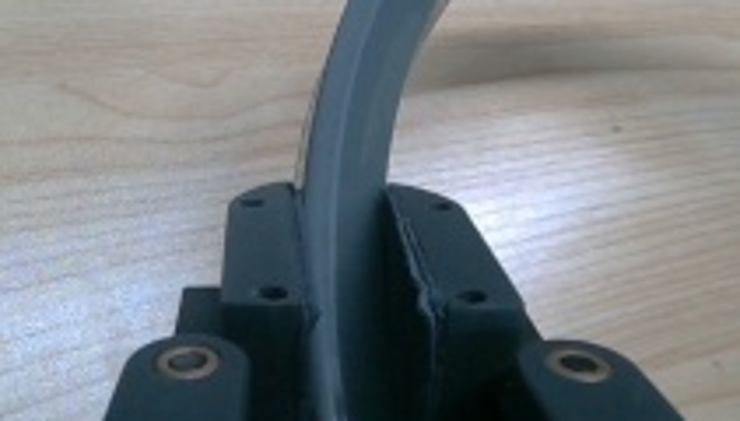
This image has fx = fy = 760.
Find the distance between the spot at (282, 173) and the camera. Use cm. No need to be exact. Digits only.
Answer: 18
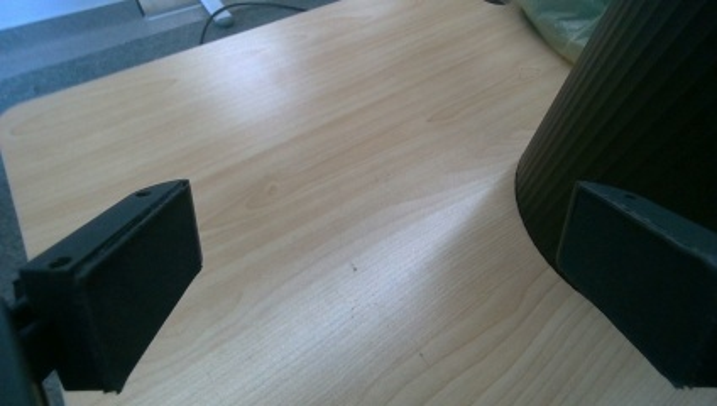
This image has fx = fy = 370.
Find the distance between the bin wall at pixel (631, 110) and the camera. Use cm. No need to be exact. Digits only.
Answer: 18
